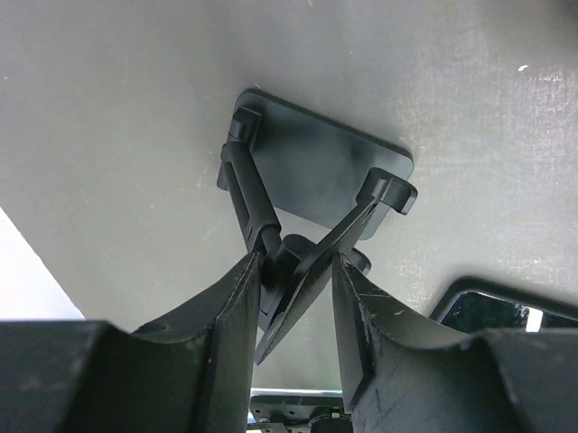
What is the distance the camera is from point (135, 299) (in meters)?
0.345

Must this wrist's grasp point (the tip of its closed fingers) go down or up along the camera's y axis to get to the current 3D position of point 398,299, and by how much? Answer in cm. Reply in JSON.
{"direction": "down", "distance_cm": 4.7}

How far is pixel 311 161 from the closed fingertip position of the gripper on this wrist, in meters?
0.099

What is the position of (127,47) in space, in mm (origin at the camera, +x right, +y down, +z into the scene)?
(-102, -104, 214)

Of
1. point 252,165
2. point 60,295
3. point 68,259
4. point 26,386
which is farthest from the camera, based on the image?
point 60,295

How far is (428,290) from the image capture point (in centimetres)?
27.2

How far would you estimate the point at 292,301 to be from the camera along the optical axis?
13.6cm

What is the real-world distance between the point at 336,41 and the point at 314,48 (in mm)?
12

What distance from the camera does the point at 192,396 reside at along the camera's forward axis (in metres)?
0.060

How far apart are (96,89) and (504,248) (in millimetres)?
296

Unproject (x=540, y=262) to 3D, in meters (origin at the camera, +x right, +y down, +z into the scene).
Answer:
(0.170, 0.032, 0.240)

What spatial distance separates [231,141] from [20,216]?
0.785ft

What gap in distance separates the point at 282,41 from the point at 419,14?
0.239 feet

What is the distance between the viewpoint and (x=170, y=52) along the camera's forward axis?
211mm

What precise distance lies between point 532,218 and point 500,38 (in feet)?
0.375

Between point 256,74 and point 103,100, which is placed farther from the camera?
point 103,100

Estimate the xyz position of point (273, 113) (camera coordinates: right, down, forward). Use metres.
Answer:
(-0.013, -0.064, 0.217)

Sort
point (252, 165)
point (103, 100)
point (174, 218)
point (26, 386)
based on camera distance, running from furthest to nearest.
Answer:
point (174, 218) → point (103, 100) → point (252, 165) → point (26, 386)

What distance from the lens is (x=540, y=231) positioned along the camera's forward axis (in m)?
0.228

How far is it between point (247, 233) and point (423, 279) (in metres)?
0.164

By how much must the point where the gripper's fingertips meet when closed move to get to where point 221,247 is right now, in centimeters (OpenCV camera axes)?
(-5.9, 0.6, 13.8)

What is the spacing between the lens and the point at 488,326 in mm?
267

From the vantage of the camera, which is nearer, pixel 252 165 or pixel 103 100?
pixel 252 165

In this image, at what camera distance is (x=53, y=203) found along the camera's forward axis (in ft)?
0.974

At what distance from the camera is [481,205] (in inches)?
8.91

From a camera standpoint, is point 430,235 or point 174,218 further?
point 174,218

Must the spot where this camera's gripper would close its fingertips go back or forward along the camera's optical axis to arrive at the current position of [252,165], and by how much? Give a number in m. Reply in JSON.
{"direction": "forward", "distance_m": 0.039}
